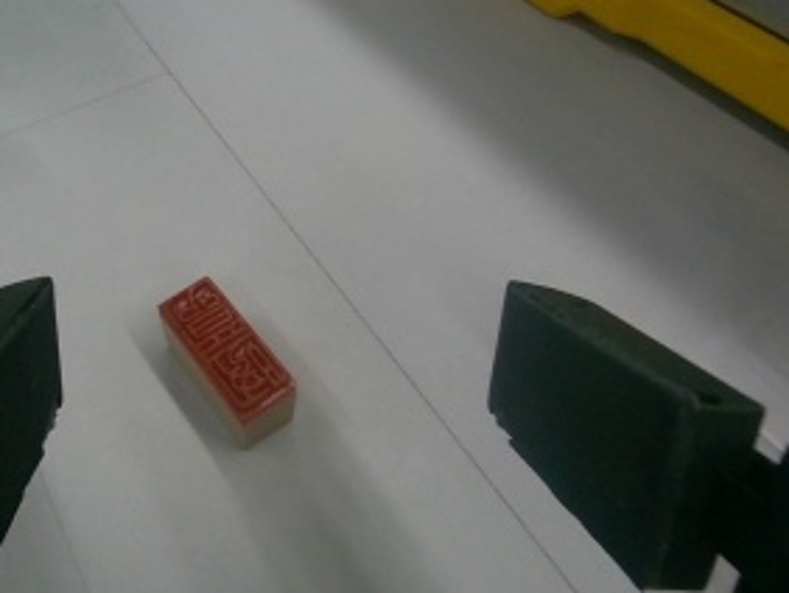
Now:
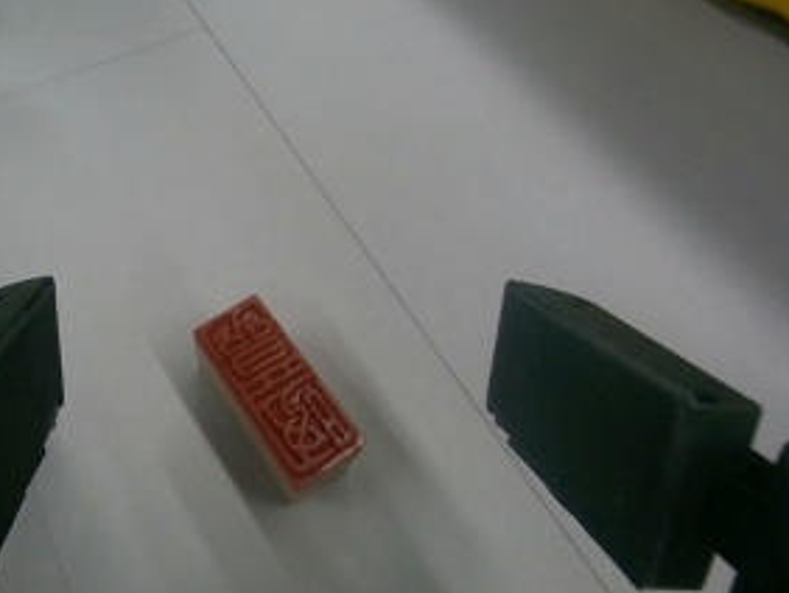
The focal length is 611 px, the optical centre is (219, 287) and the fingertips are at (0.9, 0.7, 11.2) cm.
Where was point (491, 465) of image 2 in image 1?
[411, 410]
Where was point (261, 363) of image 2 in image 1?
[212, 327]
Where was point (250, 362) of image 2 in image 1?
[203, 326]
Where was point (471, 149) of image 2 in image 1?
[395, 160]
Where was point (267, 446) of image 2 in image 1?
[217, 390]
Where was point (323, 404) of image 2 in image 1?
[261, 355]
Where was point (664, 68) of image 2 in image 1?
[554, 88]
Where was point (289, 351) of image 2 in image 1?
[234, 316]
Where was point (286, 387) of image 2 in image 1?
[232, 344]
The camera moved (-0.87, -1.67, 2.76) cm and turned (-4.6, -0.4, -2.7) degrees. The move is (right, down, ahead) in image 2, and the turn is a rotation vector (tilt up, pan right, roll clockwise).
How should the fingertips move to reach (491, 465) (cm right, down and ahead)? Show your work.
In image 1: (411, 410)
Lens distortion: small
Corrected for the turn = (411, 410) rotated by (4.6, 0.4, 2.7) degrees = (408, 369)
Disparity in y = 369 - 465 = -96 px
Pixels from centre = 369 - 287 = 82 px
Depth = (focal length * move down - pixels from centre * move ahead) / disparity = (611 * (-1.67) - 82 * 2.76) / (-96) = (-1020.37 - 226.32) / (-96) = -1246.69 / (-96) = 13.0 cm
Right of the camera = (x - centre x) * depth / focal length = (491 - 219) * 13.0 / 611 = 5.8 cm
Down from the camera = (y - centre y) * depth / focal length = (465 - 287) * 13.0 / 611 = 3.8 cm
From the fingertips = (right, down, depth) - fingertips = (5.8, 3.8, 13.0) - (0.9, 0.7, 11.2) = (4.9, 3.1, 1.8) cm
Would closing now pinch that exact spot? no
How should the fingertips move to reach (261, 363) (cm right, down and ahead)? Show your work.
In image 1: (212, 327)
Lens distortion: small
Corrected for the turn = (212, 327) rotated by (4.6, 0.4, 2.7) degrees = (216, 278)
Disparity in y = 278 - 363 = -85 px
Pixels from centre = 278 - 287 = -9 px
Depth = (focal length * move down - pixels from centre * move ahead) / disparity = (611 * (-1.67) - (-9) * 2.76) / (-85) = (-1020.37 - (-24.84)) / (-85) = -995.53 / (-85) = 11.7 cm
Right of the camera = (x - centre x) * depth / focal length = (261 - 219) * 11.7 / 611 = 0.8 cm
Down from the camera = (y - centre y) * depth / focal length = (363 - 287) * 11.7 / 611 = 1.5 cm
From the fingertips = (right, down, depth) - fingertips = (0.8, 1.5, 11.7) - (0.9, 0.7, 11.2) = (-0.1, 0.8, 0.5) cm
Would closing now pinch that exact spot? yes
